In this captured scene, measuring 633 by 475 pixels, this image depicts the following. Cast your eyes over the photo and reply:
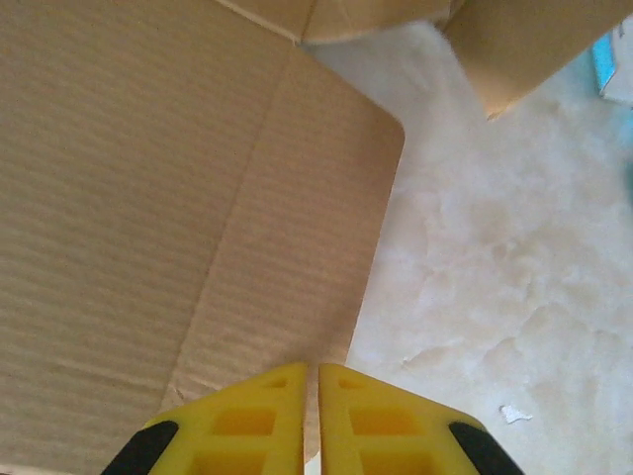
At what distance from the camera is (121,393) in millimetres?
109

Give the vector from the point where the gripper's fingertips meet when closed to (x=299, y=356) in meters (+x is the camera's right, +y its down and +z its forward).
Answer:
(-0.004, 0.004, 0.034)

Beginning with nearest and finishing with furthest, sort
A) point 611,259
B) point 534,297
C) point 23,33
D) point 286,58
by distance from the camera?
point 23,33 → point 286,58 → point 534,297 → point 611,259

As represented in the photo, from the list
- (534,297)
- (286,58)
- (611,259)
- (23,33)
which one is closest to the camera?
(23,33)

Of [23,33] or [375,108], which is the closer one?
[23,33]

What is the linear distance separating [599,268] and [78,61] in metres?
0.24

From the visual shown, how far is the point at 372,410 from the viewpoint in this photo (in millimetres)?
71

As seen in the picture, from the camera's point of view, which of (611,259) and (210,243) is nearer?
(210,243)

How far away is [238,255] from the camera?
0.417 feet

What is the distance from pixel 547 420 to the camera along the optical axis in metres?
0.16

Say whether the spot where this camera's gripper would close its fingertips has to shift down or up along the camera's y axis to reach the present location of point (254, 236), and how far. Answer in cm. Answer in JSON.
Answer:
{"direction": "up", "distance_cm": 3.6}

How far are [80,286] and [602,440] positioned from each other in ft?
0.72

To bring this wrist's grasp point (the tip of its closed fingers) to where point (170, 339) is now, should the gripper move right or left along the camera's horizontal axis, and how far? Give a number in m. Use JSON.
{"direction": "left", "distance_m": 0.042}

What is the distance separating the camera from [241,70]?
139 mm

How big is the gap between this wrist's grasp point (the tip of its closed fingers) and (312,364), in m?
0.04

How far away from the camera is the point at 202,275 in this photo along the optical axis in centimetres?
12.2

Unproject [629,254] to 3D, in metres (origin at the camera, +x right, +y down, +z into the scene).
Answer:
(0.169, 0.007, 0.203)

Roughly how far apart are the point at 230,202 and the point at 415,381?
93 millimetres

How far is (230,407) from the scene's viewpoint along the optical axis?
71 millimetres

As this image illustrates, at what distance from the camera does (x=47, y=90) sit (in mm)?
115

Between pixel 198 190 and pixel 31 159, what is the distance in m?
0.05

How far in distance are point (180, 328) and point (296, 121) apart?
82 millimetres

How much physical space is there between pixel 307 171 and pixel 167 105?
0.169 ft

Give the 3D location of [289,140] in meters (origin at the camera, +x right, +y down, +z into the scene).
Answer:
(-0.007, -0.036, 0.140)

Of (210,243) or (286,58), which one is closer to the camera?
(210,243)

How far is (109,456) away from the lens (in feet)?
0.34

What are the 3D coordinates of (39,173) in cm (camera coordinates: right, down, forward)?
(-7.8, -1.9, 11.1)
